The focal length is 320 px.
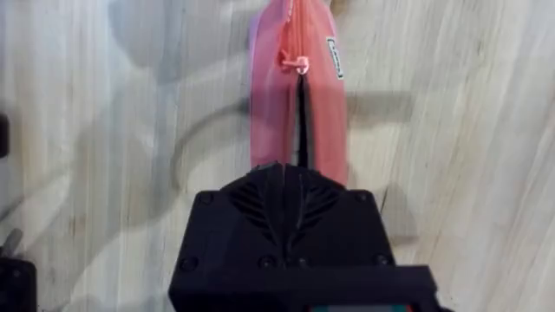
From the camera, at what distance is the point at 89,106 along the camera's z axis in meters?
0.33

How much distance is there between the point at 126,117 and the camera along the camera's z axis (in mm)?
330

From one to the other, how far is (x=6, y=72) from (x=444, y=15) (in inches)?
17.32

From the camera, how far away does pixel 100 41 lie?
31.6cm

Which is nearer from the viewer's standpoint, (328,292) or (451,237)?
(328,292)

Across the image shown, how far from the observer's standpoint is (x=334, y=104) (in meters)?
0.25

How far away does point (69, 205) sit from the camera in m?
0.35

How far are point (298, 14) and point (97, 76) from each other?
8.93 inches

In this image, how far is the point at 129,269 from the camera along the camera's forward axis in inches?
14.42

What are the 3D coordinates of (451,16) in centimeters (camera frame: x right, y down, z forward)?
(15.9, -12.7, 29.6)

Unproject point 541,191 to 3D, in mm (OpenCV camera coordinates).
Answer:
(266, 41, 323)

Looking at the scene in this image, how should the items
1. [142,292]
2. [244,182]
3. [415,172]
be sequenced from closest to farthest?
[244,182]
[415,172]
[142,292]

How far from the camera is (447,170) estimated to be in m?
0.32

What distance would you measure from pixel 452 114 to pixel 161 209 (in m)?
0.32

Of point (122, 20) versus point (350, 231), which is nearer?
point (350, 231)

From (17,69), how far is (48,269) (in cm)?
22.7

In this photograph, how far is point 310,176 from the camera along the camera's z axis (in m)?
0.17

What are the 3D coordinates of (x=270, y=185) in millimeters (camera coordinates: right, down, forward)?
(-6, 19, 171)

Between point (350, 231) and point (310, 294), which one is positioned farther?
point (350, 231)

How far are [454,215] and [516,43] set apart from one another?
0.18m

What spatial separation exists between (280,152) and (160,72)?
17.3cm

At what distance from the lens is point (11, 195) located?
0.35m

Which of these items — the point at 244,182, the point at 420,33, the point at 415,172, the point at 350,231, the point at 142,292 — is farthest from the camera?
the point at 142,292
